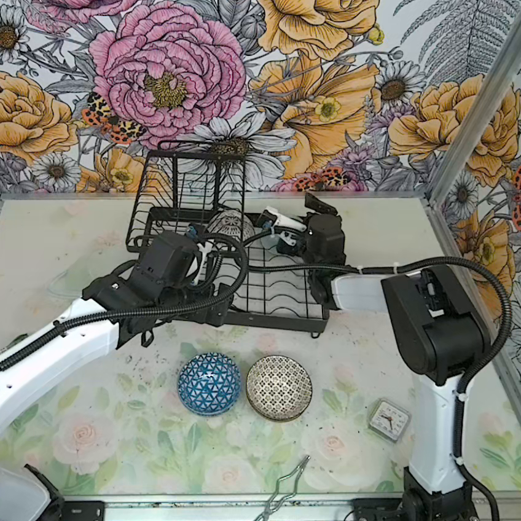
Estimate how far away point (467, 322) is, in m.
0.580
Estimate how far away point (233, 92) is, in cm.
105.1
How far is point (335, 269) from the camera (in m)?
0.854
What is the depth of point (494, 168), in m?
1.049
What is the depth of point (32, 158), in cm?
118.7
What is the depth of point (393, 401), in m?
0.867
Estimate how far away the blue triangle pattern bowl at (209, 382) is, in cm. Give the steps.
Opposite edges: (186, 360), (232, 405)
True size ~ 11.6 cm
Size in pixels = sqrt((232 - 186)**2 + (405 - 360)**2) = 64 px
Focal length ~ 470 px
Distance = focal length * true size / size in pixels = 470 * 11.6 / 64 = 85.2 cm
